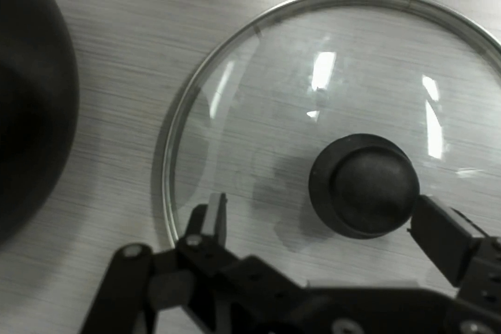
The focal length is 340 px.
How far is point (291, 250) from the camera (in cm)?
23.5
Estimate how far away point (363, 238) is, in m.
0.194
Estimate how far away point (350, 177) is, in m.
0.178
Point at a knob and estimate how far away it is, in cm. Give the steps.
Pixel: (371, 190)
Opposite edges: (314, 210), (411, 162)
Size in pixels = √((411 - 314)² + (210 - 162)²) = 108 px
Real size ≈ 5.7 cm
Depth = focal length × real size / size in pixels = 340 × 5.7 / 108 = 17.9 cm
